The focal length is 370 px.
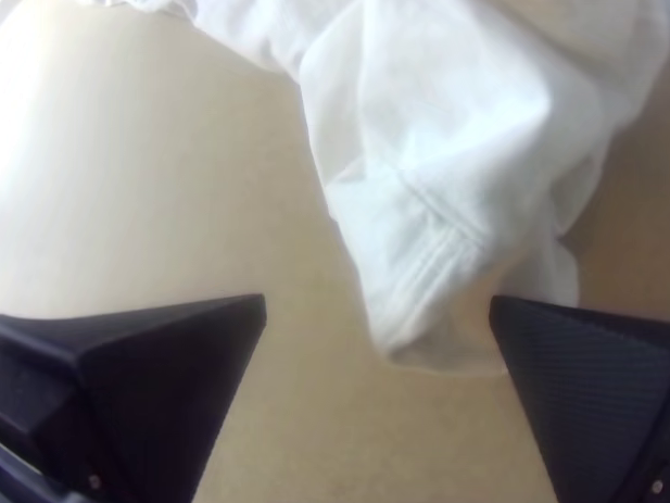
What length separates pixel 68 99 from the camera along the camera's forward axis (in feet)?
0.852

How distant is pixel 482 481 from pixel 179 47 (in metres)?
0.350

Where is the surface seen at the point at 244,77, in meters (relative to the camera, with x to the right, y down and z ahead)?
(-0.062, -0.112, 0.223)

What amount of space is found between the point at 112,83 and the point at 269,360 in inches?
10.03

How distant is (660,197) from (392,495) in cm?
23.3

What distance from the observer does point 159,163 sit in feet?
0.729

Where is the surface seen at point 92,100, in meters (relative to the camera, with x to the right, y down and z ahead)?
(-0.213, -0.119, 0.251)

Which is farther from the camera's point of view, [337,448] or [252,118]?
[252,118]

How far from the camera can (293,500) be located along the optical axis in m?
0.170

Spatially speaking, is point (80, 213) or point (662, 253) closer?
point (662, 253)

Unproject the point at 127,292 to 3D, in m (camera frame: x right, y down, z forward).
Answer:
(-0.131, 0.029, 0.209)

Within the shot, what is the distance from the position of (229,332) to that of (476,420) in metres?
0.136

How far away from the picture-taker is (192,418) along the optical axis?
0.073 metres

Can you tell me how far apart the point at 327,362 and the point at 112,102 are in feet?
0.830

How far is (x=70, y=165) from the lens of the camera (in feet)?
0.790

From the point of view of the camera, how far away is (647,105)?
0.172 metres

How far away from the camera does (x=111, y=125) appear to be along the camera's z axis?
239 mm

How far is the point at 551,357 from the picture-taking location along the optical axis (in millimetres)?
72

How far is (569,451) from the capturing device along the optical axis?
63mm

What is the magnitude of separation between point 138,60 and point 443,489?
364 millimetres
